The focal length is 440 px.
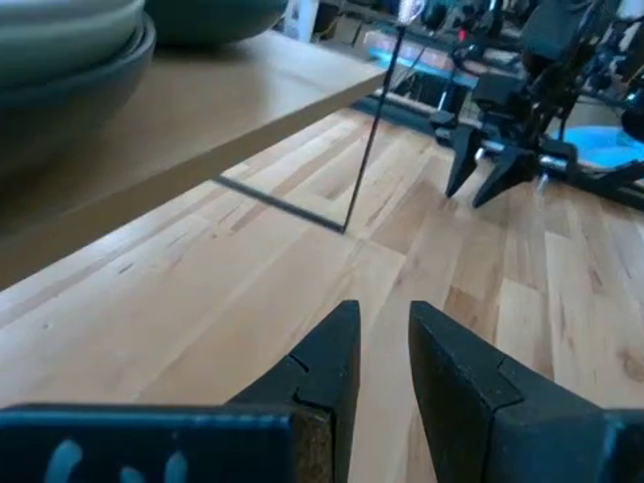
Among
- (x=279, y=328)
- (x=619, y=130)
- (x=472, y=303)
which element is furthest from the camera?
(x=619, y=130)

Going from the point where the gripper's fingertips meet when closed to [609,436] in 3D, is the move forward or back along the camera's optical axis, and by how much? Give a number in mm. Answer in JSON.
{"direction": "back", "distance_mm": 72}

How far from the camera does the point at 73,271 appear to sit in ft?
0.954

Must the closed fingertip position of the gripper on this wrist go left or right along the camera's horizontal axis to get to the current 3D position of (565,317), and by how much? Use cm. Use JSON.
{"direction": "right", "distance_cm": 19.2}

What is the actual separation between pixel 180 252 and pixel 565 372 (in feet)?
0.968

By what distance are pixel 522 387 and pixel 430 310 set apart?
3.7cm

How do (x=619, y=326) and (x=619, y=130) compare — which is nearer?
(x=619, y=326)

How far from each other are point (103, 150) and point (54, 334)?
160 millimetres

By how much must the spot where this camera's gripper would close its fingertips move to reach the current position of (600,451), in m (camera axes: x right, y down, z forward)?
(0.008, -0.001, -0.070)

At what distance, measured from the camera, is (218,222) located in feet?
1.215

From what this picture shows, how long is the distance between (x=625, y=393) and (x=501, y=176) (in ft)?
0.842

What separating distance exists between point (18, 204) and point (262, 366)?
17.4cm

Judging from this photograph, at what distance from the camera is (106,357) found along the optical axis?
0.793 ft

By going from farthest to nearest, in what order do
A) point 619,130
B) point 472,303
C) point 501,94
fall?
point 619,130 → point 501,94 → point 472,303

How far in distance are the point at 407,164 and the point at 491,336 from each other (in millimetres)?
310

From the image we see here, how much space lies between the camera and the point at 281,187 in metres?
0.447

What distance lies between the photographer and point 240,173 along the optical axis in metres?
0.450

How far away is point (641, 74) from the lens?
5.171ft

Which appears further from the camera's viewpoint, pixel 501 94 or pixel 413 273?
pixel 501 94

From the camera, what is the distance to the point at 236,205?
1.309ft

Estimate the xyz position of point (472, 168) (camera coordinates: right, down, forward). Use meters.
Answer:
(0.186, -0.090, 0.524)

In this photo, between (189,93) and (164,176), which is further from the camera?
(189,93)

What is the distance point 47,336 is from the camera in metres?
0.246

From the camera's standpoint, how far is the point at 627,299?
0.402 m

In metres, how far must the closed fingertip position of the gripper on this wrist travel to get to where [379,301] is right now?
0.222

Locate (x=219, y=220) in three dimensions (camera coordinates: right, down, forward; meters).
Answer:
(-0.086, -0.017, 0.373)

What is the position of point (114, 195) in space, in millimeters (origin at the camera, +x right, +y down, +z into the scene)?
(-57, -13, 123)
